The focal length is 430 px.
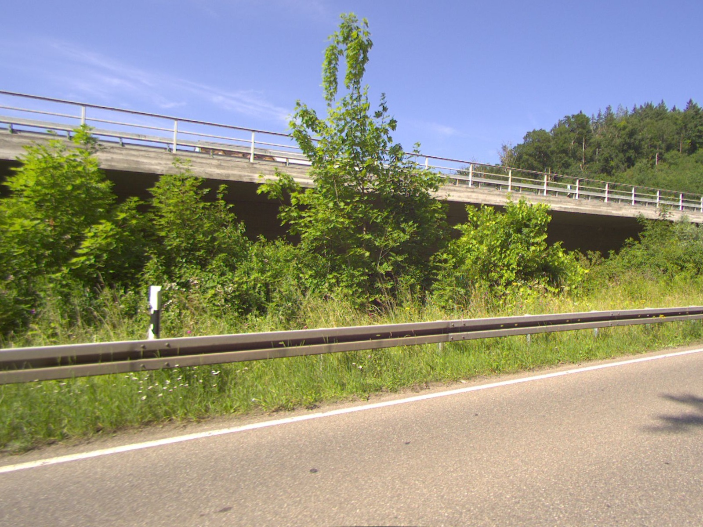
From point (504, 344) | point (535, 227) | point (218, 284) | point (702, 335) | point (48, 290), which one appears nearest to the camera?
point (504, 344)

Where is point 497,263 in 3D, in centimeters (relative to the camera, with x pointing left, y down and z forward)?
(-456, 1, 1316)

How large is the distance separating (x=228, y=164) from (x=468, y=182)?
10.2 m

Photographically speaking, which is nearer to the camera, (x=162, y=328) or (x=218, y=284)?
(x=162, y=328)

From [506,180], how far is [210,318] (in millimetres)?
16719

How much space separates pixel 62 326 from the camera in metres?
6.97

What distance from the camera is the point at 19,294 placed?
23.5 feet

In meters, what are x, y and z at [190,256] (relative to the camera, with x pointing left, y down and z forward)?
(3.36, -0.14, 9.40)

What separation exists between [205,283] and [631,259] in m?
17.8

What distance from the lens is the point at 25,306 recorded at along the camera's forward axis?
22.9ft

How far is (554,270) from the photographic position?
1380 cm

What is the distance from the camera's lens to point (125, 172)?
1412 cm

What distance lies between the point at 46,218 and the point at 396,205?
281 inches

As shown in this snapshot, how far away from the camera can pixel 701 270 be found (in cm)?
1511

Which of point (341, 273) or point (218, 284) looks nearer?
point (218, 284)

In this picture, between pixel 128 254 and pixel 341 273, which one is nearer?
pixel 128 254

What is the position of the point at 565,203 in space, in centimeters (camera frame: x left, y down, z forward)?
(-1080, -290, 2114)

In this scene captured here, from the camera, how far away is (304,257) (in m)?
11.8

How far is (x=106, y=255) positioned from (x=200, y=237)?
6.33ft

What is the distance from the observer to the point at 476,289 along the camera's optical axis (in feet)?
34.7

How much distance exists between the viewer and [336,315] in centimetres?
796

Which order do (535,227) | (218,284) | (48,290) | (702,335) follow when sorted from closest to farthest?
1. (48,290)
2. (218,284)
3. (702,335)
4. (535,227)

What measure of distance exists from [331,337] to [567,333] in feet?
15.9
